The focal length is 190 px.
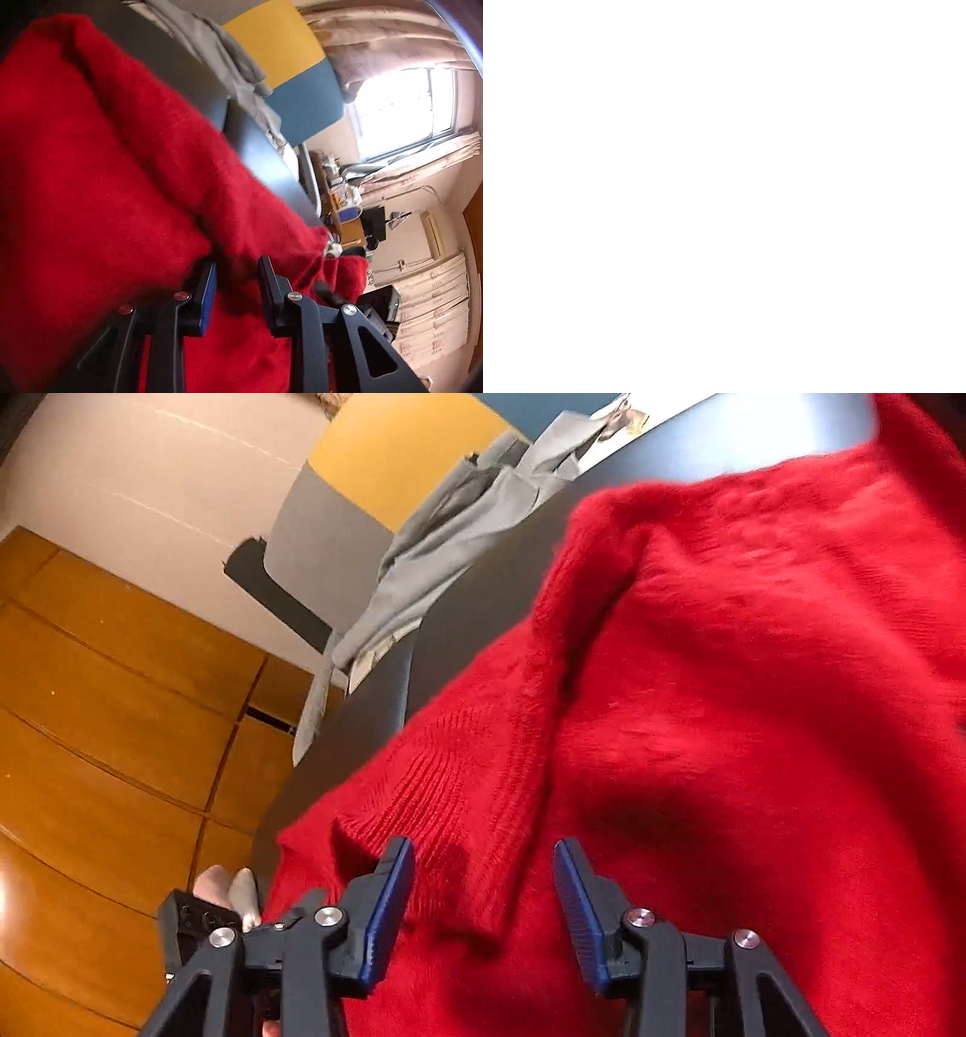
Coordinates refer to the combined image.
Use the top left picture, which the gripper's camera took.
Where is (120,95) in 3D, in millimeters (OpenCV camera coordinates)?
(-71, -70, 80)

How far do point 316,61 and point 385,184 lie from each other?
1.322m

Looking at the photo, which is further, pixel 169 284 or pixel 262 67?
pixel 262 67

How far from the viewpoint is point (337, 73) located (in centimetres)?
67.3

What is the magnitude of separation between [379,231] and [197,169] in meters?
2.890

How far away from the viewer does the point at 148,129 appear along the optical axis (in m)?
0.093

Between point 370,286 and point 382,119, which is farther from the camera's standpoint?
point 370,286

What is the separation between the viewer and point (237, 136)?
25.7cm

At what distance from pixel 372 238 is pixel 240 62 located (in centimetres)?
269.8

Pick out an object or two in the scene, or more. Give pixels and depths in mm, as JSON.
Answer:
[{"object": "fluffy red sweater", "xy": [105, 151], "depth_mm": 84}, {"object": "dark grey table", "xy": [265, 157], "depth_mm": 325}]

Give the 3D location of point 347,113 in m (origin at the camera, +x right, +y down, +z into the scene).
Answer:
(0.810, -0.714, 1.057)

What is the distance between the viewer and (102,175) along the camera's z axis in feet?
0.263

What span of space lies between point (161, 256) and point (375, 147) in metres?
1.917

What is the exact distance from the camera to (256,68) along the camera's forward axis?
0.538 m

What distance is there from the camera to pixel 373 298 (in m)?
0.226

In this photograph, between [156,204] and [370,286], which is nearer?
[156,204]

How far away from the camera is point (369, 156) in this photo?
4.620ft

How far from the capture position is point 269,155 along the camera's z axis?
1.123 ft
